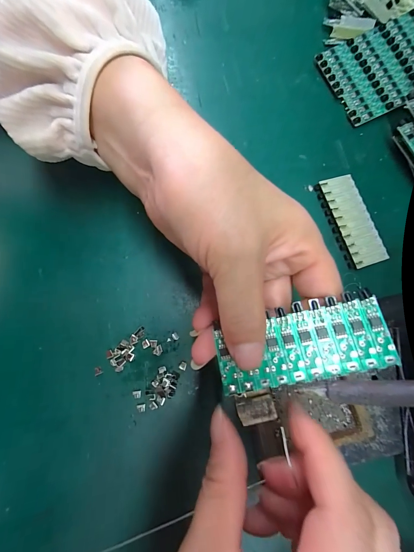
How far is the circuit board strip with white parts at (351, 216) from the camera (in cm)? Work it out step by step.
Edges: (330, 178), (370, 265)
Physical size ≈ 8.1 cm
Apparent size = sqrt((370 - 330)^2 + (265 - 178)^2) = 96 px
Focal length ≈ 260 px
Depth = focal length * physical size / apparent size = 260 * 8.1 / 96 = 21.9 cm
